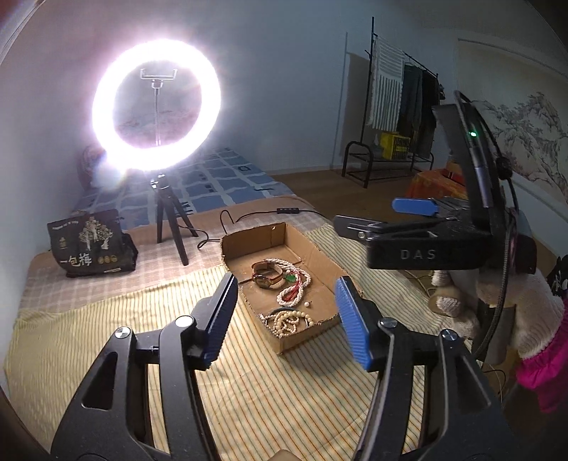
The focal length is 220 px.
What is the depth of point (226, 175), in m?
1.023
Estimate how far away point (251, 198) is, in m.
0.799
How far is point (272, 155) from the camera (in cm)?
193.4
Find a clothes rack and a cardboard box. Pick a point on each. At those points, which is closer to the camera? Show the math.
Clothes rack: at (371, 157), depth ≈ 175.6 cm
Cardboard box: at (247, 247), depth ≈ 48.8 cm
Comparison: 48.8 < 175.6
Answer: cardboard box
